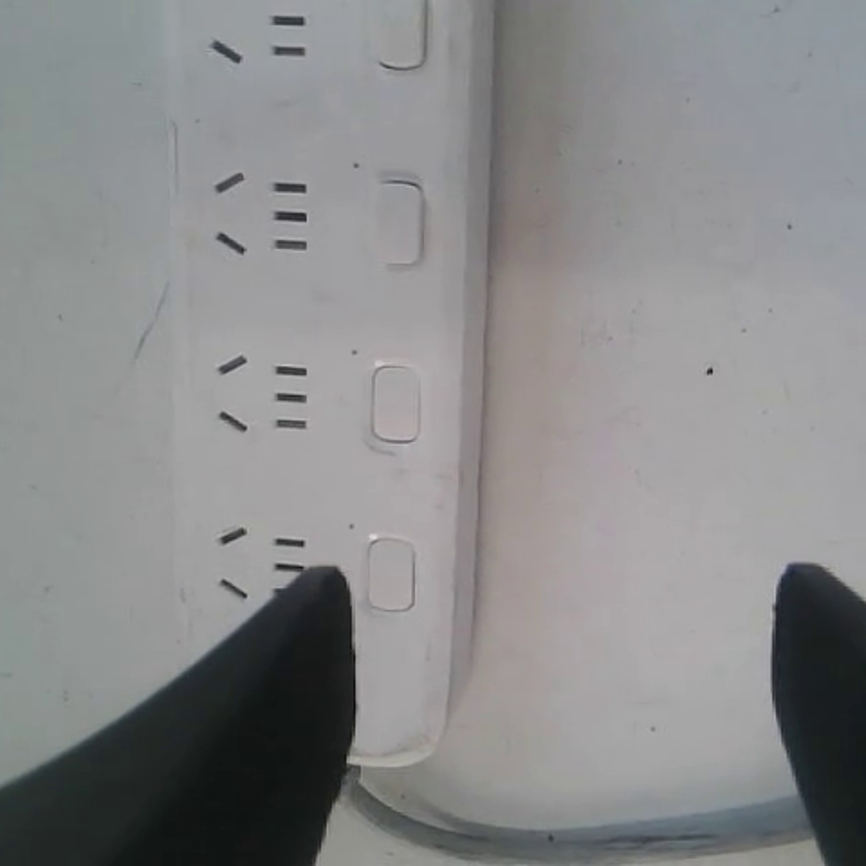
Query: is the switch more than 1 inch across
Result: No.
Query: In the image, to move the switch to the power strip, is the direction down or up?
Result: Up.
